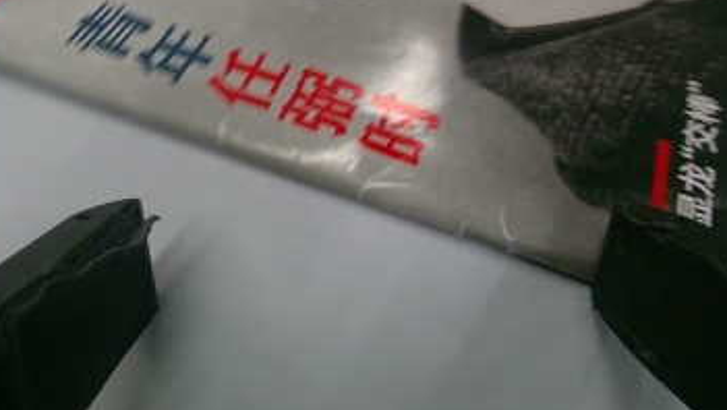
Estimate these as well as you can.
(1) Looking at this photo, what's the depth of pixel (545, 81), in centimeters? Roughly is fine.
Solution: 12 cm
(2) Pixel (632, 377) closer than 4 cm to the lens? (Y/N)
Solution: N
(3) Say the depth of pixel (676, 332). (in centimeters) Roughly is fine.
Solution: 7 cm
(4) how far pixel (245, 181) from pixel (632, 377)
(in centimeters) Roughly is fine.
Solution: 9 cm
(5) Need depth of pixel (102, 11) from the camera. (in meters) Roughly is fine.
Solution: 0.12 m
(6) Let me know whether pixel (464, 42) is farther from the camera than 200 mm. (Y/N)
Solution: N
